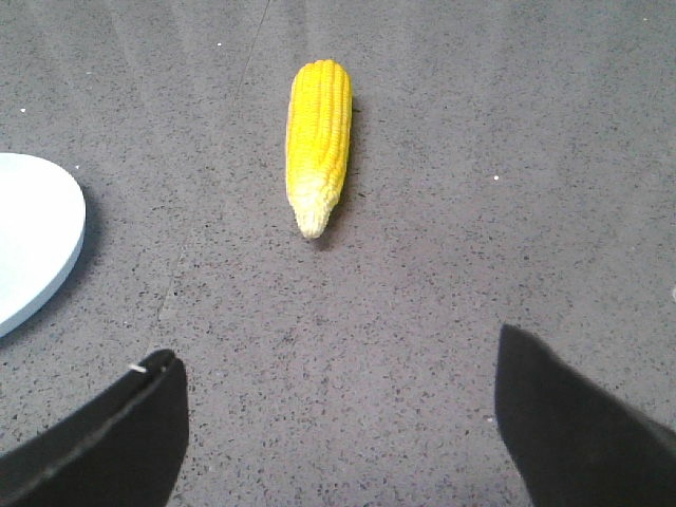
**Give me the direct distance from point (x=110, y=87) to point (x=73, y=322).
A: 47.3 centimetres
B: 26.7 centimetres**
B: 26.7 centimetres

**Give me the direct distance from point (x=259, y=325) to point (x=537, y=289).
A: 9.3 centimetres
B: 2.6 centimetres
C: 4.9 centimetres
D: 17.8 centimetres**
D: 17.8 centimetres

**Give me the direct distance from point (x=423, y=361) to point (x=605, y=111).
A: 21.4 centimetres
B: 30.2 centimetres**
B: 30.2 centimetres

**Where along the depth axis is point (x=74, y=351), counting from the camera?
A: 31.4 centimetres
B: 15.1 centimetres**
A: 31.4 centimetres

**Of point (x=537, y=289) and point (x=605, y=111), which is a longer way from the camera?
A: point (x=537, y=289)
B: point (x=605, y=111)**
B: point (x=605, y=111)

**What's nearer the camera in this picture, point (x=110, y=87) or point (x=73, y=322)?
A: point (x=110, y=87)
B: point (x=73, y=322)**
B: point (x=73, y=322)

